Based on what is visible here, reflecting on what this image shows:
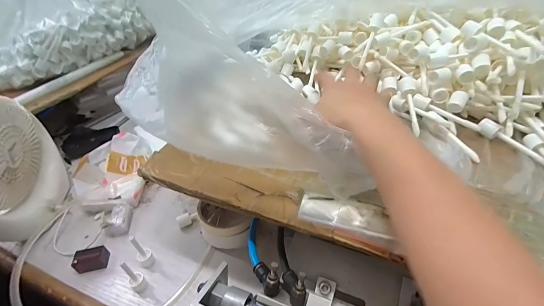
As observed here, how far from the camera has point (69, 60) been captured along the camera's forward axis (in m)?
0.58

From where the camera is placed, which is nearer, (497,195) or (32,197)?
(497,195)

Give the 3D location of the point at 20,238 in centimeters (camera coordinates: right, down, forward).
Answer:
(-36.7, 12.5, 39.4)

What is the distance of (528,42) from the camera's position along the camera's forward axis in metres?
0.32

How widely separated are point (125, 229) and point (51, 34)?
440 mm

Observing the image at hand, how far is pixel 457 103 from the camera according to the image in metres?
0.33

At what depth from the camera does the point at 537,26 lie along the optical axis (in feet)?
1.10

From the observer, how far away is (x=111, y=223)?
41.7 cm

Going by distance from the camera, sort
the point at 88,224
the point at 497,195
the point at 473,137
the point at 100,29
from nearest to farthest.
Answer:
the point at 497,195, the point at 473,137, the point at 88,224, the point at 100,29

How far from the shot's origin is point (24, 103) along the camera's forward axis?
503 millimetres

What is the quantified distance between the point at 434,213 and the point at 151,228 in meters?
0.41

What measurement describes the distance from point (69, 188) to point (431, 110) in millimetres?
625

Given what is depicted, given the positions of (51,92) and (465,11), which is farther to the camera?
(51,92)

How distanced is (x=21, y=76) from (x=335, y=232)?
2.304ft

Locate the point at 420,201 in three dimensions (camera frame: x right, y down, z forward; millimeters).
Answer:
(100, 33, 182)

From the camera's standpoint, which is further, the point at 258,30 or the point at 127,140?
the point at 127,140

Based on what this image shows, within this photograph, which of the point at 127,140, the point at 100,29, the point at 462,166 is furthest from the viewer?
the point at 100,29

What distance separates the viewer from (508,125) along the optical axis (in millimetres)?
325

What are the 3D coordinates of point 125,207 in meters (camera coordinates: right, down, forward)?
(-0.243, 0.091, 0.446)

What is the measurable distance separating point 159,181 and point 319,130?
8.09 inches

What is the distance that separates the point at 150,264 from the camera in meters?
0.39

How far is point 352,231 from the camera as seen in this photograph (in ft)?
0.75
